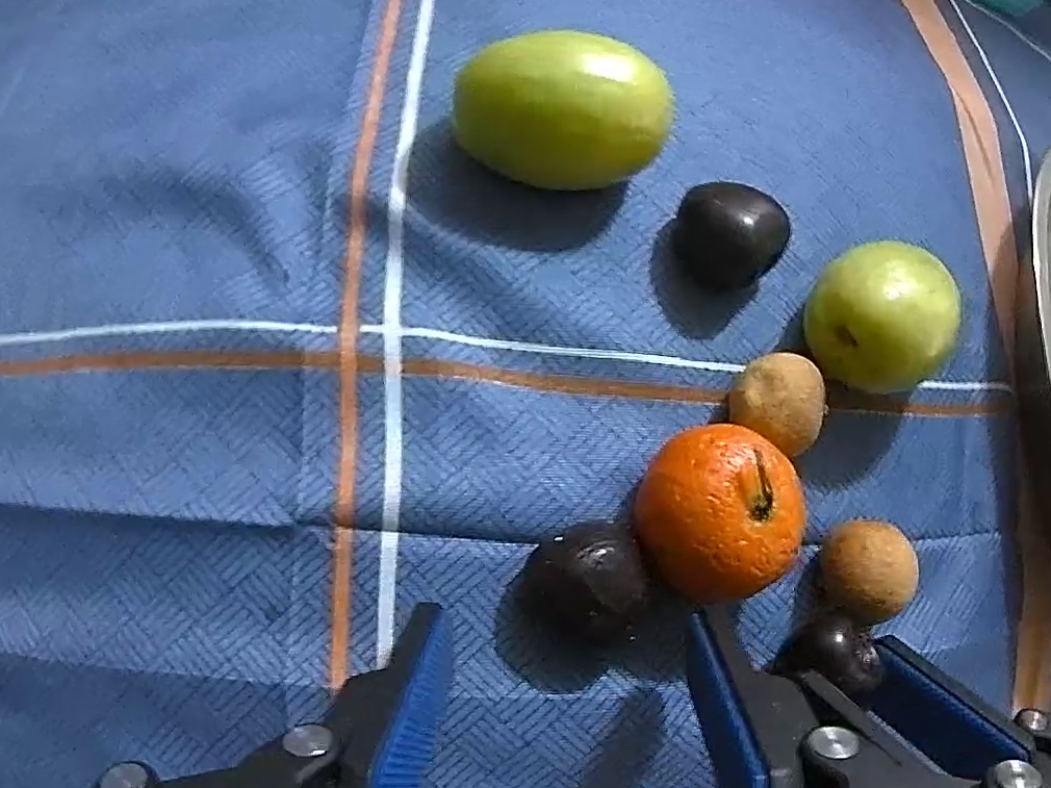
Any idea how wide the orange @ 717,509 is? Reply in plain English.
From the image, the width of the orange @ 717,509 is estimated at 34 mm.

